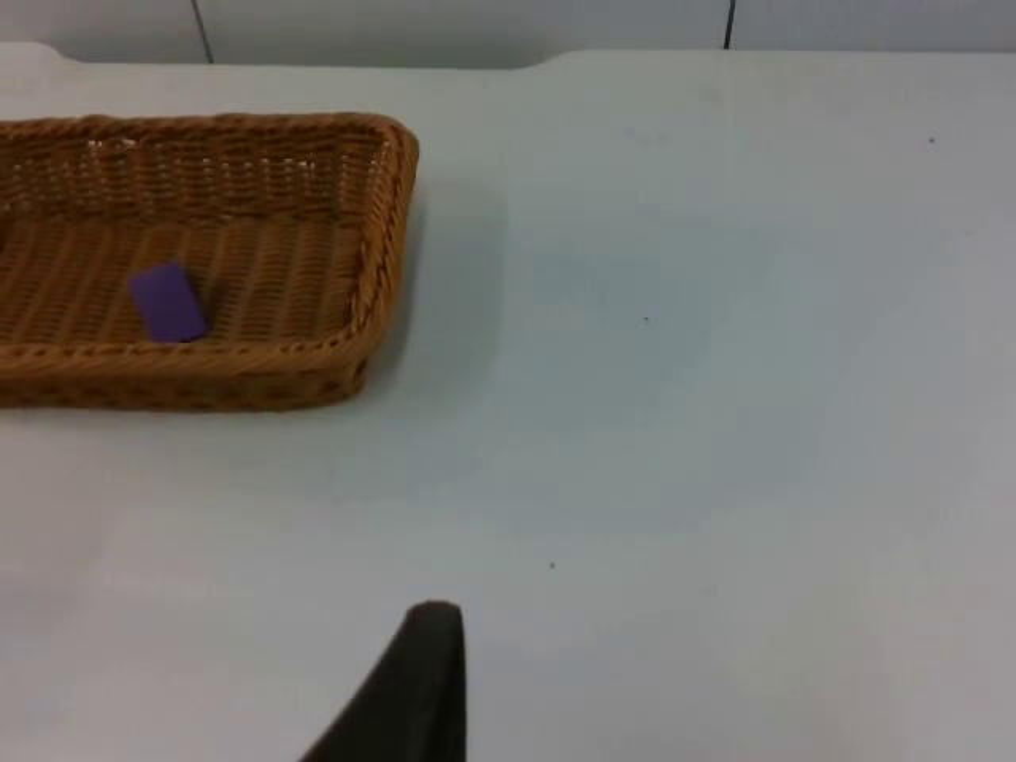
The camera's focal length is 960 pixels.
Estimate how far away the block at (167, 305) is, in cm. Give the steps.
Physical size: about 3.0 cm
Edge pixels: (143, 317), (195, 293)
Size in pixels = sqrt((195 - 143)^2 + (317 - 293)^2) = 57 px
Depth = focal length * physical size / size in pixels = 960 * 3.0 / 57 = 50.5 cm
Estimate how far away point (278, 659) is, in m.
0.406
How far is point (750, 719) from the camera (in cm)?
38.1
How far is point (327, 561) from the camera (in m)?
0.437
